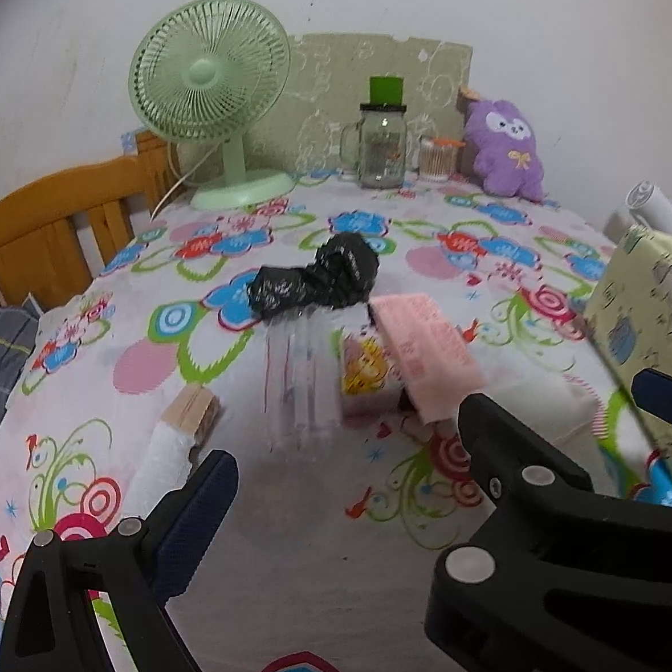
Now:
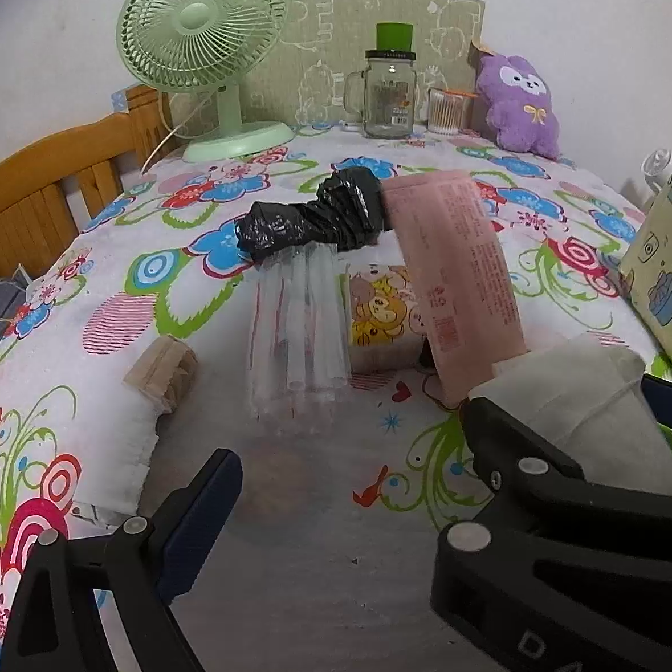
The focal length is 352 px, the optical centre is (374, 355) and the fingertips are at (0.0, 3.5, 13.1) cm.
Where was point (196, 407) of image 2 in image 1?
[219, 441]
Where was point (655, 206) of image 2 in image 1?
[615, 255]
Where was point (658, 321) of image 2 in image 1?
[616, 360]
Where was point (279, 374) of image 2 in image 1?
[288, 417]
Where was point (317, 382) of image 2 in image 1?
[317, 423]
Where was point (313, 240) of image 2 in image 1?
[313, 302]
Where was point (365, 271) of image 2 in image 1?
[356, 332]
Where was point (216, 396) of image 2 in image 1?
[236, 432]
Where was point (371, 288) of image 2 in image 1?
[361, 348]
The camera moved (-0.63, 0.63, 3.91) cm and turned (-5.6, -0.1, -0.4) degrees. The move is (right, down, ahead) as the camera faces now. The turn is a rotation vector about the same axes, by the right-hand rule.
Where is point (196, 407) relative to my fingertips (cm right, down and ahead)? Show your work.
Same point in image 1: (219, 441)
Lens distortion: large, but it has little effect on this depth
Without the rotation = (219, 441) rotated by (5.6, 0.1, 0.4) degrees = (222, 404)
Shift in x = 222 − 196 = 26 px
Pixels from centre = 222 − 374 = -152 px
Depth = (focal length × move right − pixels from centre × move ahead) ÷ shift = (352 × (-0.63) − (-152) × 3.91) ÷ 26 = (-221.76 − (-594.32)) ÷ 26 = 372.56 ÷ 26 = 14.3 cm
Right of the camera ≈ -8.0 cm
Down from the camera ≈ 2.3 cm
From the fingertips = (right, down, depth) − fingertips = (-8.0, 2.3, 14.3) − (0.0, 3.5, 13.1) = (-8.0, -1.2, 1.2) cm
Would the fingertips close on that exact spot? no
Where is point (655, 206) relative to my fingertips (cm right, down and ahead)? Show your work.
Same point in image 1: (615, 255)
Lens distortion: too large to triangulate
Estimated depth ≈ 15.5 cm
Right of the camera ≈ 17.9 cm
Down from the camera ≈ -9.5 cm
From the fingertips = (right, down, depth) − fingertips = (17.9, -9.5, 15.5) − (0.0, 3.5, 13.1) = (17.9, -13.0, 2.4) cm
Would the fingertips close on that exact spot? no
